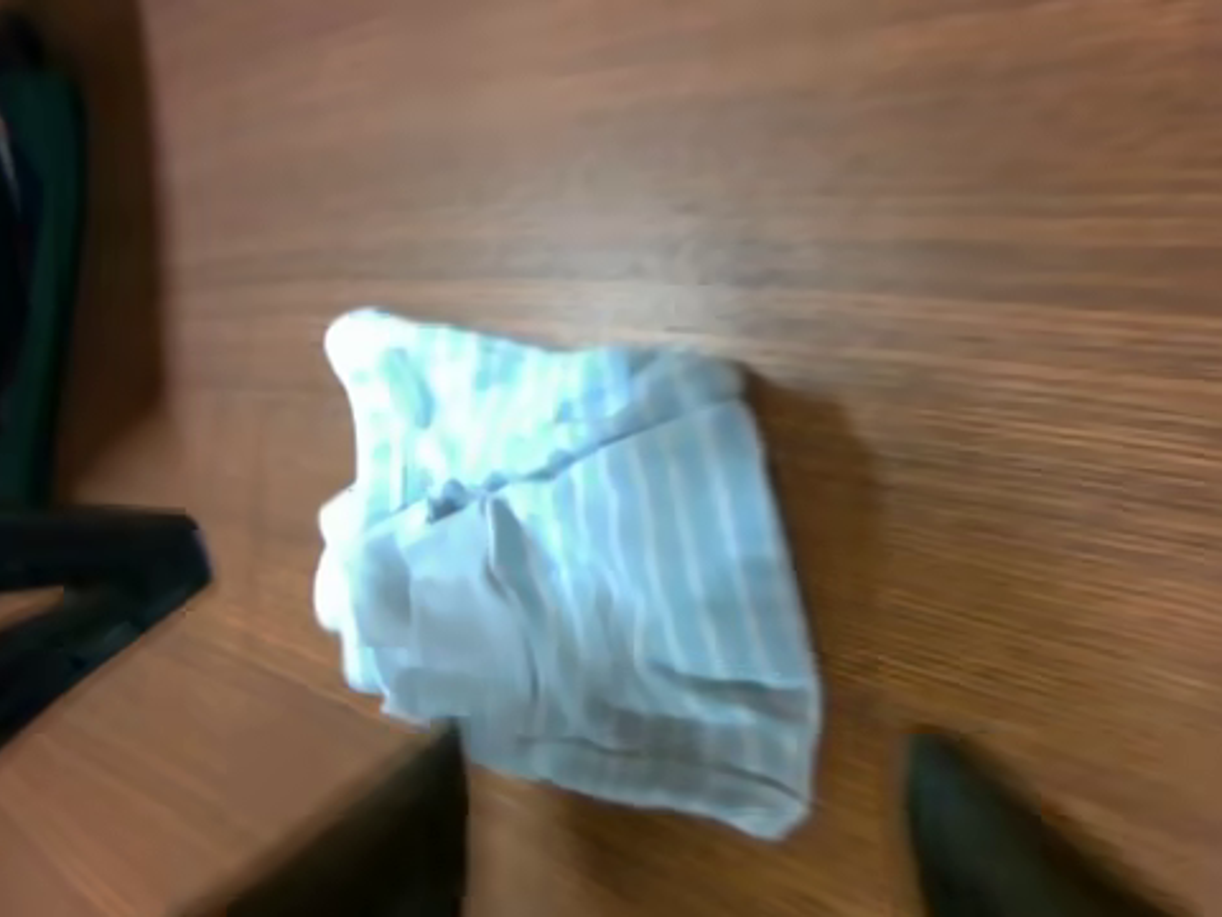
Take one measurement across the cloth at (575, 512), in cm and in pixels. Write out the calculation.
Actual span ≈ 11.1 cm
Endpoints: (541, 777), (596, 350)
Span in the image = √((596 − 541)² + (777 − 350)²) = 431 px
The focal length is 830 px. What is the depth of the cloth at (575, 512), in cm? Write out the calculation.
Distance = focal length × actual span / span in the image = 830 × 11.1 / 431 = 21.4 cm
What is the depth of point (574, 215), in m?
0.247
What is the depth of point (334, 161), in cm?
31.2
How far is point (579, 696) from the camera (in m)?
0.209
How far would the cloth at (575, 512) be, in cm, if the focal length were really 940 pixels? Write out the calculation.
Distance = focal length × actual span / span in the image = 940 × 11.1 / 431 = 24.2 cm
